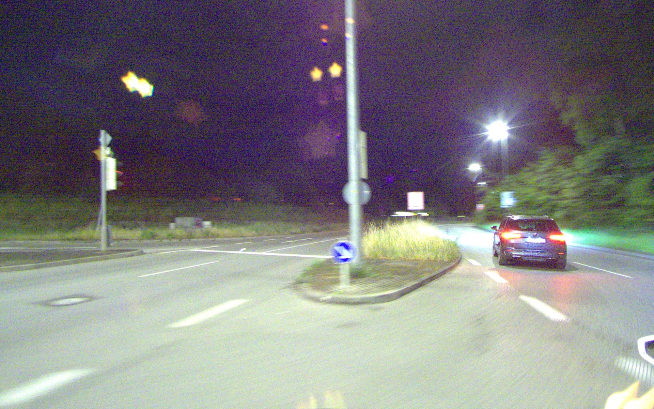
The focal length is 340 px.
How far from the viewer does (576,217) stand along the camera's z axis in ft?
72.8

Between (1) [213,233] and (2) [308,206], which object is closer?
(1) [213,233]

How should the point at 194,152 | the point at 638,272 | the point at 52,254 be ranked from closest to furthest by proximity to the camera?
the point at 638,272
the point at 52,254
the point at 194,152

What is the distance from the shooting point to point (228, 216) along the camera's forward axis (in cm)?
3025

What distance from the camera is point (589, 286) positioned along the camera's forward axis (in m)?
7.30

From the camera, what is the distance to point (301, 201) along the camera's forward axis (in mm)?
47820

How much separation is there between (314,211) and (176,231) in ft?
83.0

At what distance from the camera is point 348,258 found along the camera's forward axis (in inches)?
255

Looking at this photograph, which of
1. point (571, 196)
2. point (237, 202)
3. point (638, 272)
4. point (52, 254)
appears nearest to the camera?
point (638, 272)

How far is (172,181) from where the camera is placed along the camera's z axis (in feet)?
105

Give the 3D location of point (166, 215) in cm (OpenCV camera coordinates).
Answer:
(-1335, 66, 2739)

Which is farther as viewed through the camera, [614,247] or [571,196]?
[571,196]

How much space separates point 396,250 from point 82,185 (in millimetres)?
28690

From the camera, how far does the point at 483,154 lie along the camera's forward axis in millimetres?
66963

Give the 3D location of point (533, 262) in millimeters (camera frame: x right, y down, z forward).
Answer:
(6486, 1710, 10683)

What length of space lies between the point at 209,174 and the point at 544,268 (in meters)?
31.3

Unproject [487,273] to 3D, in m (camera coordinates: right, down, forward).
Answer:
(4.01, 1.63, 8.51)

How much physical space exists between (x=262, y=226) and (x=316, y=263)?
633 inches

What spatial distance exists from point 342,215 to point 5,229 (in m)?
38.5

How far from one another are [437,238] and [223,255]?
7568mm

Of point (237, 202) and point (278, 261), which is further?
point (237, 202)

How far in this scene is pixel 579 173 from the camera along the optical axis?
2207 cm

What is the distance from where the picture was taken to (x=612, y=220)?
19.6 m
